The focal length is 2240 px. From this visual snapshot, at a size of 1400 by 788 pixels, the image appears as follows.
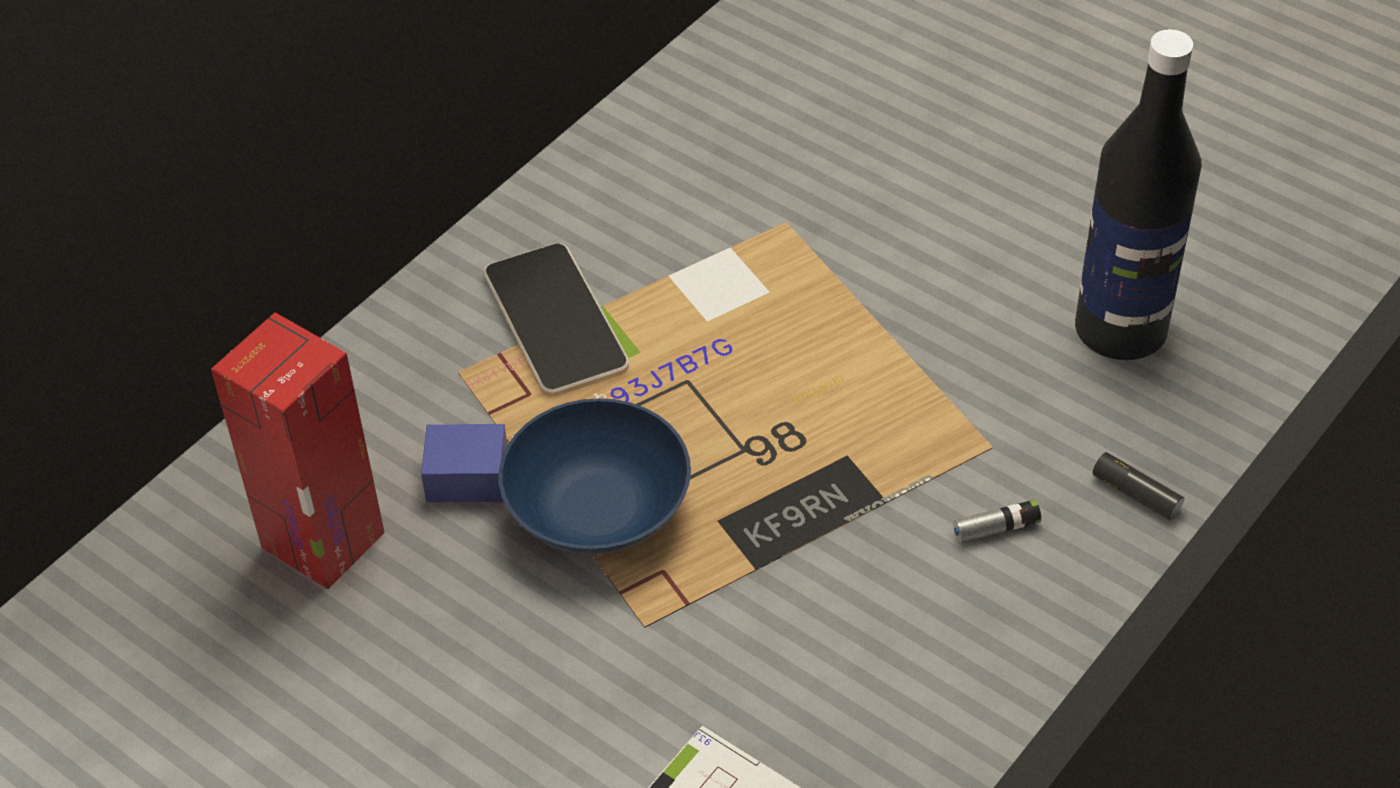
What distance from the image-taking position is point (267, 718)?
1.612 m

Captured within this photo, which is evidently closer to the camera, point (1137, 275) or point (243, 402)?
point (243, 402)

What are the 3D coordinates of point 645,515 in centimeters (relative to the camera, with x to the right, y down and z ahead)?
(-4.2, 9.3, 171.6)

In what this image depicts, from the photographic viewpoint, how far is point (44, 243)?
6.121 feet

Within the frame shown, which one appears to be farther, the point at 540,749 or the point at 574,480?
the point at 574,480

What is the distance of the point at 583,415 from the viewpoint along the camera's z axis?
68.71 inches

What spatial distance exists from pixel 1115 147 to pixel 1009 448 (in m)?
0.250

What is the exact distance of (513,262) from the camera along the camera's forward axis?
1.891m

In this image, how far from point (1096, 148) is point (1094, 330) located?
24.1cm

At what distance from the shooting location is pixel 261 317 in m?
2.157

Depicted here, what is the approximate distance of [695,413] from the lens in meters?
1.789

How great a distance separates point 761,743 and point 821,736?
43 millimetres

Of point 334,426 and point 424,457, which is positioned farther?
point 424,457

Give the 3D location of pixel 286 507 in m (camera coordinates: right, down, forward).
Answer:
(-0.301, 0.083, 1.632)

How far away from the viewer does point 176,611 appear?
1676 mm

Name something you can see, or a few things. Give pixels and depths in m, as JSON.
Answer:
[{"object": "box", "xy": [300, 448], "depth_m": 1.566}, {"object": "phone", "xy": [556, 319], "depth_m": 1.847}]

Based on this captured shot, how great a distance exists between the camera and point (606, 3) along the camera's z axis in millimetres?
2390

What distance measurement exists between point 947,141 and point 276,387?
28.15 inches
